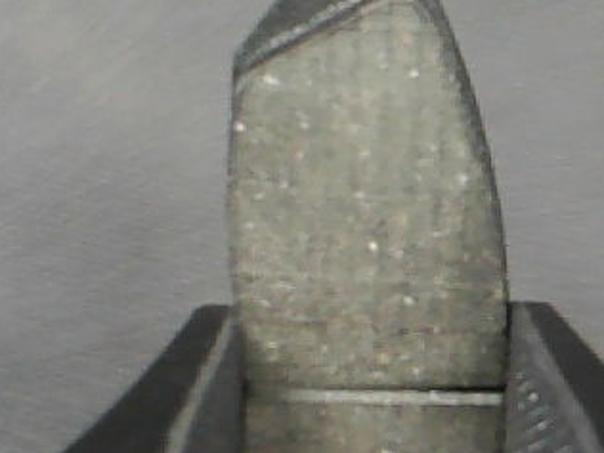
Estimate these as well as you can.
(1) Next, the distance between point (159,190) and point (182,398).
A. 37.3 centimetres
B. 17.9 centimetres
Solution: B.
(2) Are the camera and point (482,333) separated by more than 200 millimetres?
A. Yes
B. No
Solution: B.
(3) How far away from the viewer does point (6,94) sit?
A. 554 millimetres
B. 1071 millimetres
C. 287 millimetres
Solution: C.
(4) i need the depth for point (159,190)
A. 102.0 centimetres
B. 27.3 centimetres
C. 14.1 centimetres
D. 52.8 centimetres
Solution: B.
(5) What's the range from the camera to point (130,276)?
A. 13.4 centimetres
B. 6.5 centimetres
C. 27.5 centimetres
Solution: C.
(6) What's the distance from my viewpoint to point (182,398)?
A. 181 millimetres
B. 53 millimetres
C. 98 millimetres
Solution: C.
